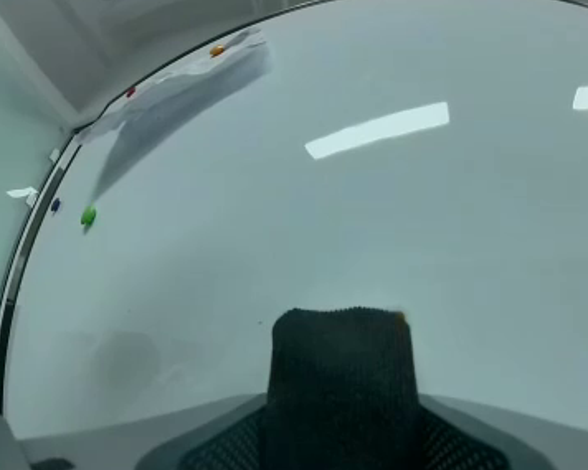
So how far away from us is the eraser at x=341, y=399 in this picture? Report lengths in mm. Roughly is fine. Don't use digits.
seventy-eight millimetres

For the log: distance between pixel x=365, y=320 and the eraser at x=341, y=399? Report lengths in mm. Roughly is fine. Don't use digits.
thirty-three millimetres

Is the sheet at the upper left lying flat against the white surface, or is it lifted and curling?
lifted and curling

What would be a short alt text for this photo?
Gripper with a dark block facing a glossy white board

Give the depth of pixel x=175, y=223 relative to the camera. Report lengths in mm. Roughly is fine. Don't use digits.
one hundred ninety-eight millimetres

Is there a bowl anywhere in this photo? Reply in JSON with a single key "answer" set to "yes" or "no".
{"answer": "no"}

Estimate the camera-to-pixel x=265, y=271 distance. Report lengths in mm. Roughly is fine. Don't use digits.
one hundred forty-one millimetres

